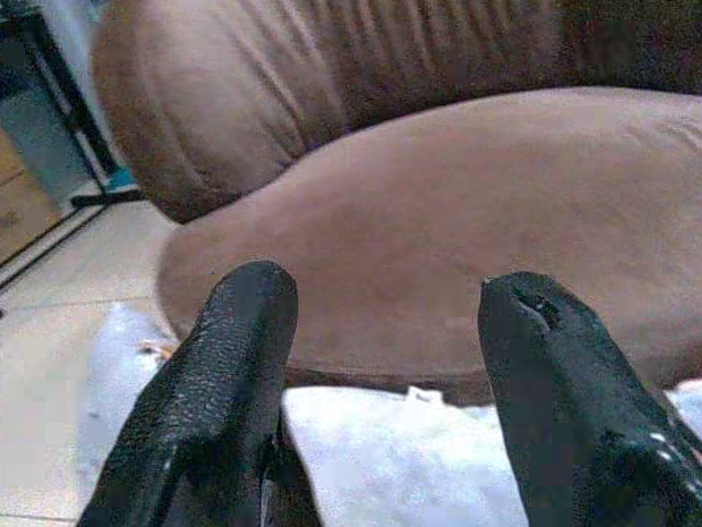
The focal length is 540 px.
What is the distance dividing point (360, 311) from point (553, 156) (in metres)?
0.25

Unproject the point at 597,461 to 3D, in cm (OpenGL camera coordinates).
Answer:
(2.8, -2.3, -6.2)

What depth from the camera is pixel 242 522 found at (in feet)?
0.22

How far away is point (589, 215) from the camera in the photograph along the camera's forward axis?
1.418 feet

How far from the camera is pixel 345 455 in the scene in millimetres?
374

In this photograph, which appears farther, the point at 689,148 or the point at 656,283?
the point at 689,148

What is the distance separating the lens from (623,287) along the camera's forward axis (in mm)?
386

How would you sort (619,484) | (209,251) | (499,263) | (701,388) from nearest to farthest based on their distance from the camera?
1. (619,484)
2. (701,388)
3. (499,263)
4. (209,251)

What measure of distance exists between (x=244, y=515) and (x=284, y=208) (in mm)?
527

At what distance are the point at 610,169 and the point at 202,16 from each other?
519 mm

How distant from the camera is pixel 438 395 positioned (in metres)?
0.38

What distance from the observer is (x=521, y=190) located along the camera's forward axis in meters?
0.48

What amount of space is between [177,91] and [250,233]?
0.21 meters

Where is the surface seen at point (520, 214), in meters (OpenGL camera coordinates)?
(0.142, 0.041, -0.451)

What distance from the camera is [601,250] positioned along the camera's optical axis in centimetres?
40.7

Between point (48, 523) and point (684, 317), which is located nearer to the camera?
point (684, 317)

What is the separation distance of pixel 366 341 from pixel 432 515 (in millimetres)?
137

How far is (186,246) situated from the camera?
2.037 ft

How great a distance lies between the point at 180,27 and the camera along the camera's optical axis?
0.65 metres

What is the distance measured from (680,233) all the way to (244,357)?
1.397 ft

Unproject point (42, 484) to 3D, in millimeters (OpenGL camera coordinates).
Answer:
(-525, -375, -910)

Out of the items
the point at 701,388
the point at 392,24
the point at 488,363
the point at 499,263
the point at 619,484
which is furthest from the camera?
the point at 392,24

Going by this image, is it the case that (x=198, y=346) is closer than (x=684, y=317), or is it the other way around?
(x=198, y=346)
